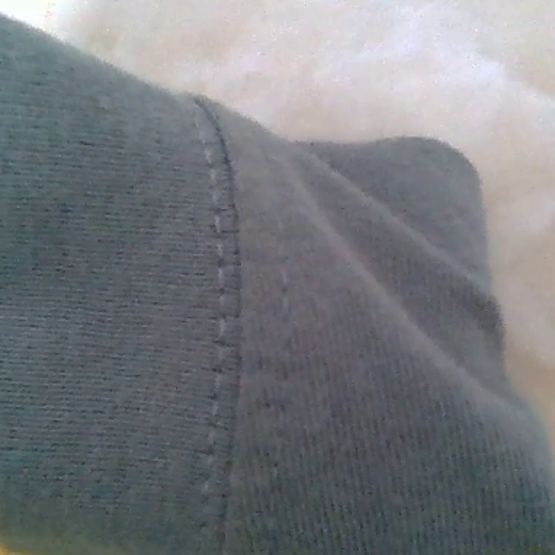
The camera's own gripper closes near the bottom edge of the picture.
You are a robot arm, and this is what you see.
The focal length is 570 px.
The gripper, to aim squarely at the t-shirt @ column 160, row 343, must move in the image up.
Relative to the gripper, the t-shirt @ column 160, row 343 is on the left.
